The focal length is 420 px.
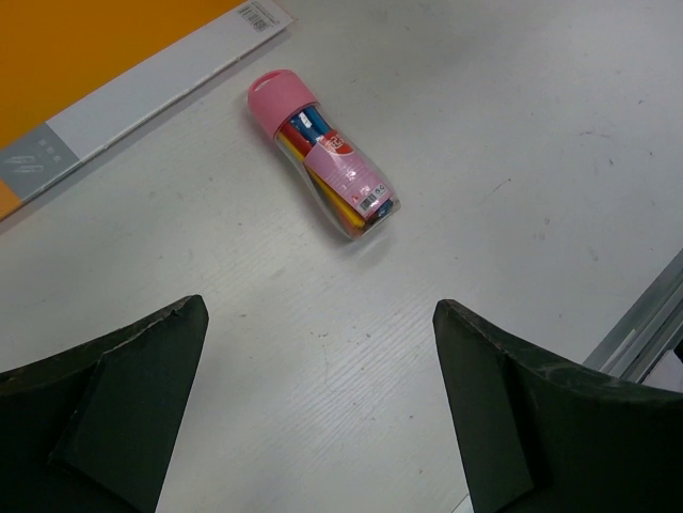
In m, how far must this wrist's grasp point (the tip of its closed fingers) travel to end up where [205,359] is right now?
0.155

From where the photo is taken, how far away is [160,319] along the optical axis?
118mm

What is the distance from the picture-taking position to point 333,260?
0.307 m

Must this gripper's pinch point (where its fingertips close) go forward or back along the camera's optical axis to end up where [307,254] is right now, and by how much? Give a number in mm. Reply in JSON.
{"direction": "forward", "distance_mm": 154}

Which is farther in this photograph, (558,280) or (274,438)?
(558,280)

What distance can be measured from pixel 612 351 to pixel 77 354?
393 millimetres

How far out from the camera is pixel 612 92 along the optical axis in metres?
0.405

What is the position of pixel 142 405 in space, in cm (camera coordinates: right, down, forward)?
(-4.7, 3.6, 10.3)

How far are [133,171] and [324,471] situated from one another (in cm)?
24.0

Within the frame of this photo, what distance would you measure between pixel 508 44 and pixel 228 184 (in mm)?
292

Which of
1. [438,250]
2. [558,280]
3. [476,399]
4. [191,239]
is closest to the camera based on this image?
[476,399]

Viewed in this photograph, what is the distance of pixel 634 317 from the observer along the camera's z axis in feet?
1.185

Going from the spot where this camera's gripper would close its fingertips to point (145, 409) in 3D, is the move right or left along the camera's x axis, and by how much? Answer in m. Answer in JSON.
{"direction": "left", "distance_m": 0.042}

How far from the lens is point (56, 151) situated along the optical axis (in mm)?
263

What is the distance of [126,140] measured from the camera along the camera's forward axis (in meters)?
0.287

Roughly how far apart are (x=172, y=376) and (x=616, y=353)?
0.368 meters

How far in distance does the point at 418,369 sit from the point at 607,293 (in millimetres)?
190

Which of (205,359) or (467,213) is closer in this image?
(205,359)

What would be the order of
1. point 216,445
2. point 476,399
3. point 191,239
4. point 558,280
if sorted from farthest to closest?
1. point 558,280
2. point 191,239
3. point 216,445
4. point 476,399

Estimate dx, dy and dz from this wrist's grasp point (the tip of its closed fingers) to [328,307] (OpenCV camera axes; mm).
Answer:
(2, 16, 150)

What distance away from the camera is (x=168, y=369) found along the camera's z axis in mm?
118

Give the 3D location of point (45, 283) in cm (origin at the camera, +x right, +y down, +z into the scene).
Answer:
(-18.0, 1.4, 25.9)

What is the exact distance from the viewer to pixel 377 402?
295mm

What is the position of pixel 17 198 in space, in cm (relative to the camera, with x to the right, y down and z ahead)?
(-19.2, -3.8, 25.2)

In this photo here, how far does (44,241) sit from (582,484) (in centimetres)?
30.2

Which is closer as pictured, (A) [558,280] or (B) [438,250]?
(B) [438,250]

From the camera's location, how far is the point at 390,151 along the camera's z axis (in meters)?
0.335
